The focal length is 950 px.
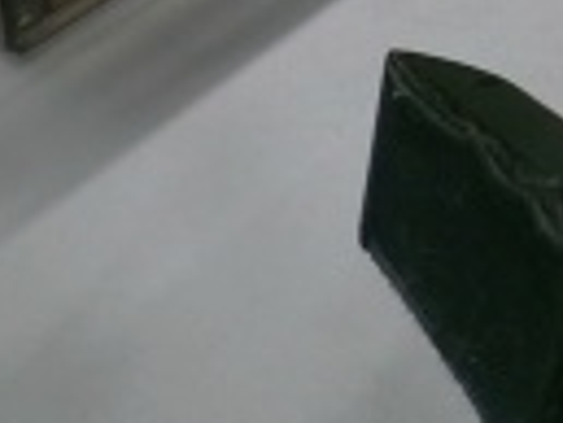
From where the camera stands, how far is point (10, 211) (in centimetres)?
15.2

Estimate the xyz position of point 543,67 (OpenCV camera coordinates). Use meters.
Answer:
(0.044, -0.026, 0.181)

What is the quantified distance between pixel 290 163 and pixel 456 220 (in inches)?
2.73

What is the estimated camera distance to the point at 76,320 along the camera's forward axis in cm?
14.4

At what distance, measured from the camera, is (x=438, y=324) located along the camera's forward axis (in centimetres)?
10.3

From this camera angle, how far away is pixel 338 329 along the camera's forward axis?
0.150 metres

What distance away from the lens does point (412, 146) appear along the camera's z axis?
10.4 cm

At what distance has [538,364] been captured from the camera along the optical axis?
8.8cm

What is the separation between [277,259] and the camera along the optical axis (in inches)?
6.08

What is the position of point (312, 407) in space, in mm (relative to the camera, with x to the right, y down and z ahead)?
(3, 28, 143)

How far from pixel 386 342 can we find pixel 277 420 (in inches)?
0.82

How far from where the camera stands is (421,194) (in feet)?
0.338

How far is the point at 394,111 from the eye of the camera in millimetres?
106

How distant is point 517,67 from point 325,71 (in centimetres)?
3.3

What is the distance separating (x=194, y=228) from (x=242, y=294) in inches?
0.53

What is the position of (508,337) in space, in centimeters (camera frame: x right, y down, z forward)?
(1.9, 1.1, 9.2)

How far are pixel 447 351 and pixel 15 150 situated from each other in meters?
0.086
